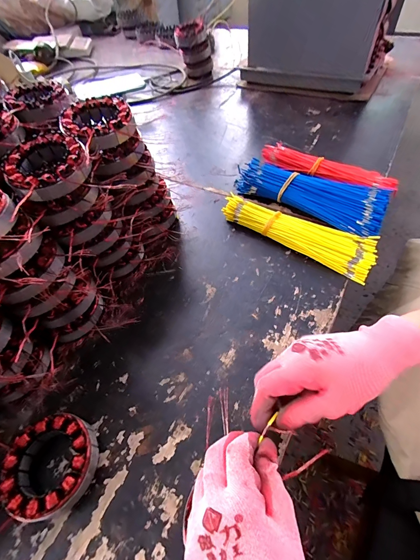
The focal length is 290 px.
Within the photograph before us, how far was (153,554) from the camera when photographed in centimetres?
25.2

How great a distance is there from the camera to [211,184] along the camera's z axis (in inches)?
21.94

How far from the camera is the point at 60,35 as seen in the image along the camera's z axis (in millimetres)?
1132

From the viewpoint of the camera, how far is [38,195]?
1.019ft

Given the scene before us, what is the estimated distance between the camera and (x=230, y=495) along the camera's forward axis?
0.200 metres

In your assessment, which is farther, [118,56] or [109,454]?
[118,56]

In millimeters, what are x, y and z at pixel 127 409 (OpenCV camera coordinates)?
(-93, 147, 331)

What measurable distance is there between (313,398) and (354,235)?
10.74 inches

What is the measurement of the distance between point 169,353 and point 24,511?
19.4 cm

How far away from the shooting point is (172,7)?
1.718 metres

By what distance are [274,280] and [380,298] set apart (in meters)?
0.261

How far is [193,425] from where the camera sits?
0.312 m

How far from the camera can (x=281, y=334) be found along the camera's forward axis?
36.2cm

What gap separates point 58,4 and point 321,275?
154.4 cm

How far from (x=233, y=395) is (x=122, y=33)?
4.872 ft

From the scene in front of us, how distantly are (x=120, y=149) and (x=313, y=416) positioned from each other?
0.365 metres

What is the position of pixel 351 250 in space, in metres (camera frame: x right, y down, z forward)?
(0.196, -0.041, 0.404)

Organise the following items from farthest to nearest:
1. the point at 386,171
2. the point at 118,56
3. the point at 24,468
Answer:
1. the point at 118,56
2. the point at 386,171
3. the point at 24,468

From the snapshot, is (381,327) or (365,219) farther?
(365,219)

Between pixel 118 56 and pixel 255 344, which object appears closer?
pixel 255 344

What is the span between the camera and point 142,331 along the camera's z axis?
390mm

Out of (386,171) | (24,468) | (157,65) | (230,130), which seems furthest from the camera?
(157,65)

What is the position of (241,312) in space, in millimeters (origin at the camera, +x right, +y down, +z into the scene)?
(42, 44, 389)
